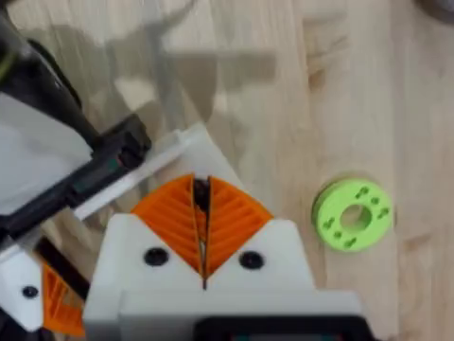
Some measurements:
Do you know how wide the green disc is, in mm? 88mm
Which has more distance from the camera: the small dark screw located at 251,259 or the green disc? the green disc
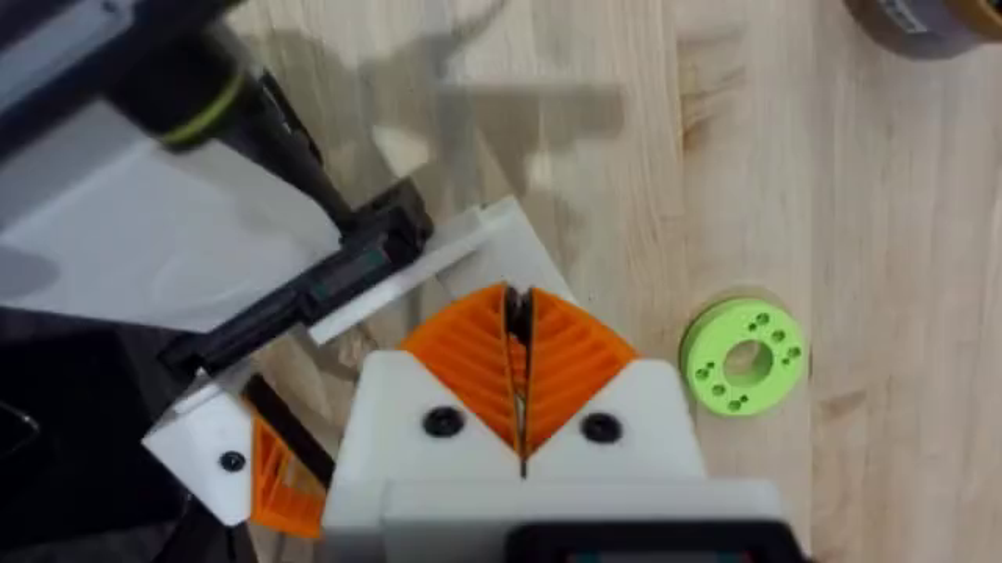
Which has more distance from the camera: the small dark screw located at 443,423 or the green disc? the green disc
